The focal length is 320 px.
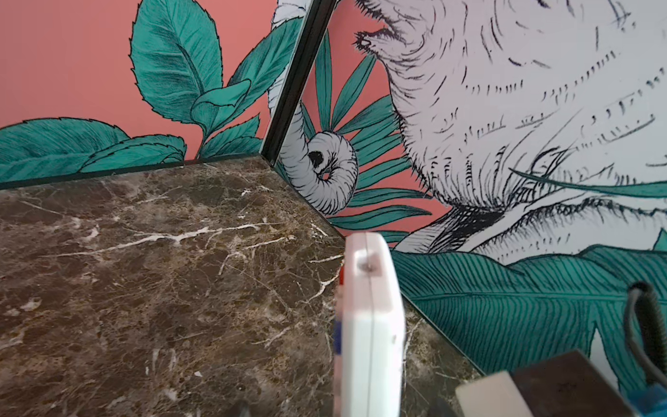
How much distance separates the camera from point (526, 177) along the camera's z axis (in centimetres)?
51.0

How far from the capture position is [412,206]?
63.2 centimetres

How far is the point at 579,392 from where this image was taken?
0.10 meters

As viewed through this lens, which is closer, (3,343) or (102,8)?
(3,343)

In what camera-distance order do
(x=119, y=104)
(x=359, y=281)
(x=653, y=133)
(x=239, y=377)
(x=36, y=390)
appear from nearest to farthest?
(x=359, y=281) < (x=36, y=390) < (x=239, y=377) < (x=653, y=133) < (x=119, y=104)

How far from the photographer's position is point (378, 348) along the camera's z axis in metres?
0.07

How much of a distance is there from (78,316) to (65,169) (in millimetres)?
258

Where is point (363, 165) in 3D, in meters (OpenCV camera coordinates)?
(0.061, -0.083, 0.681)

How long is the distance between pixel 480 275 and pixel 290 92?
1.716ft

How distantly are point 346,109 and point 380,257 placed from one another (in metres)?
0.62

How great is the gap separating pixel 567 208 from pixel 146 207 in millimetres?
632

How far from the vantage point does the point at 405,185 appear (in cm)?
63.3

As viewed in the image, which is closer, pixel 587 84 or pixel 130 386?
pixel 130 386

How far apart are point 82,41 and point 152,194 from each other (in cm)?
20.0

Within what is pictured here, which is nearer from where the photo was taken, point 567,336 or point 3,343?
point 3,343

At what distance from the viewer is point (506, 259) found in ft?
1.80

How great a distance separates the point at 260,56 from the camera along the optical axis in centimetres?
63.8

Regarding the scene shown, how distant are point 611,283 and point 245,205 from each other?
594 mm

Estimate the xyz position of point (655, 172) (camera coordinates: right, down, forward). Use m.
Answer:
(0.421, -0.043, 0.423)

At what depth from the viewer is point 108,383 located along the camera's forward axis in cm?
30.4

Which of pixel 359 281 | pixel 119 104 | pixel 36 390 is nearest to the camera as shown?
pixel 359 281

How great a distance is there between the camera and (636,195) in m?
0.44

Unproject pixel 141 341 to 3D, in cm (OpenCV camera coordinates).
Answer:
(-20.8, 13.5, 34.6)
